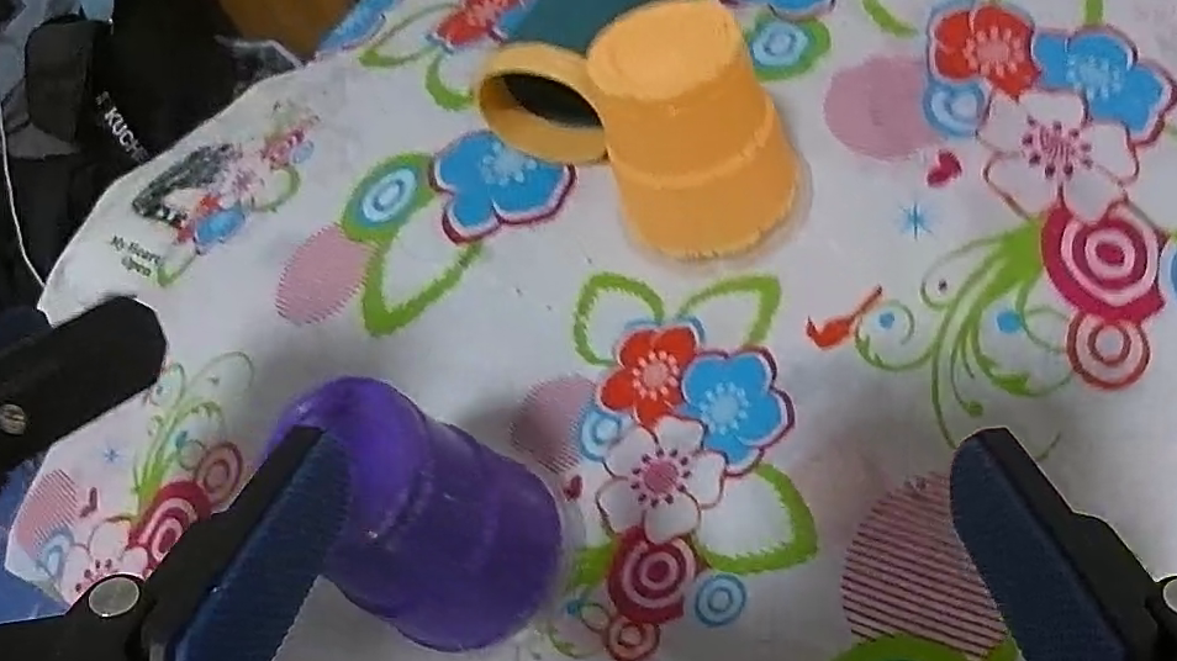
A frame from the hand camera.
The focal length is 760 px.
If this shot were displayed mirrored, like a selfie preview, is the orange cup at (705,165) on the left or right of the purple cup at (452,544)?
left
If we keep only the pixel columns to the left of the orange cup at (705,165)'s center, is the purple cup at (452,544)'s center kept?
yes
